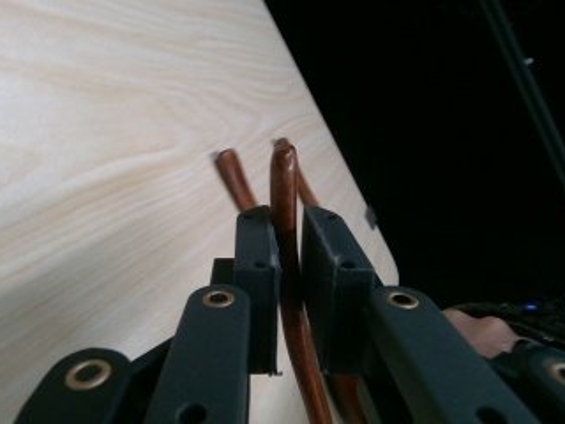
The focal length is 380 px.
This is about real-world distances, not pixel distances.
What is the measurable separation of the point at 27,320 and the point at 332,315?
7.2 cm

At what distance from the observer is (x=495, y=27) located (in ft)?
3.433

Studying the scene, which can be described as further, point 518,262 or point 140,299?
point 518,262

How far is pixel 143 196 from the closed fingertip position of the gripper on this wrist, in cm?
6.1

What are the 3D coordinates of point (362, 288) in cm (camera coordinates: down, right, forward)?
(1.5, 1.6, 7.7)

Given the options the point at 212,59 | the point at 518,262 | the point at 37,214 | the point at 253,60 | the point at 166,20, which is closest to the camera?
the point at 37,214

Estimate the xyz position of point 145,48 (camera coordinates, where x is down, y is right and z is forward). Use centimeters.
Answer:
(-8.1, -6.8, 18.5)

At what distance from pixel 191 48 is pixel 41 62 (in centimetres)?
12.3

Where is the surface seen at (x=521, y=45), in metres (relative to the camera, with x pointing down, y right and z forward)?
(-0.439, 0.625, 1.052)

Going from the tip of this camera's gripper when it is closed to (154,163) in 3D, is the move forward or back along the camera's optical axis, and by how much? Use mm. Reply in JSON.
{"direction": "forward", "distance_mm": 41}

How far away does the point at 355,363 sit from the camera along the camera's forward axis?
8.0cm

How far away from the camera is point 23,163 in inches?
4.04

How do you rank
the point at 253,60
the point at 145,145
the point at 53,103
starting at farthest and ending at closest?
the point at 253,60 > the point at 145,145 > the point at 53,103

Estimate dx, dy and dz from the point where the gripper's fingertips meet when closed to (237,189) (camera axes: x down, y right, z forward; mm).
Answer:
(-19, -24, 86)

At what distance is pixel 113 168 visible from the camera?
0.133m

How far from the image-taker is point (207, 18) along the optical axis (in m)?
0.277

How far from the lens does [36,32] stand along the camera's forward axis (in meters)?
0.126

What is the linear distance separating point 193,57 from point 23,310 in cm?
18.4

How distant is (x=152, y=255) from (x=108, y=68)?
0.082 meters

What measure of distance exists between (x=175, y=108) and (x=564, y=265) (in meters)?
1.263

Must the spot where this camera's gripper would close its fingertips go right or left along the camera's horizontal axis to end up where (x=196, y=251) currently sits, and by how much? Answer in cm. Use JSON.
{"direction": "left", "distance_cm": 3.6}

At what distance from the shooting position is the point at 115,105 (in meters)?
0.148

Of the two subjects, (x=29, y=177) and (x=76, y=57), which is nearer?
(x=29, y=177)

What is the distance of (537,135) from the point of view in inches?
42.10

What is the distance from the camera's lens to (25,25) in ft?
0.404

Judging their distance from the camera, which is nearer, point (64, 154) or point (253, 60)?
point (64, 154)
